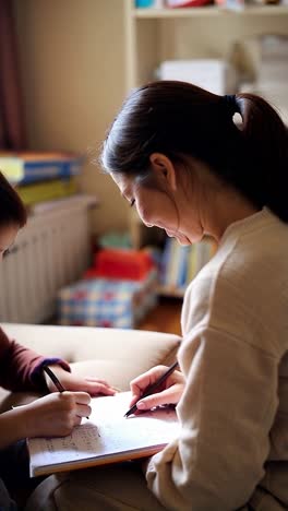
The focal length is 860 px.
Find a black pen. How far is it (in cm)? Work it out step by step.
Position in the image: (153, 388)
Opposite edges: (124, 416), (177, 361)
Apparent size = sqrt((177 - 124)**2 + (416 - 361)**2) = 76 px
True size ~ 12.8 cm
Depth = focal length * true size / apparent size = 860 * 12.8 / 76 = 144.8 cm
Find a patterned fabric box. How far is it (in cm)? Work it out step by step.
Position in the image: (107, 301)
Opposite edges: (58, 308), (156, 296)
Apparent size = sqrt((156 - 58)**2 + (308 - 296)**2) = 99 px
True size ~ 30.7 cm
Depth = focal length * true size / apparent size = 860 * 30.7 / 99 = 266.7 cm
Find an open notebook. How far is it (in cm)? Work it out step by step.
Position in the image: (105, 437)
Opposite edges: (30, 459), (176, 417)
Apparent size = sqrt((176 - 30)**2 + (459 - 417)**2) = 152 px
True size ~ 23.8 cm
Depth = focal length * true size / apparent size = 860 * 23.8 / 152 = 134.7 cm
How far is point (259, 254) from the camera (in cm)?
121.4
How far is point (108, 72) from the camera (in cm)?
293.0
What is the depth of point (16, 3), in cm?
295.0
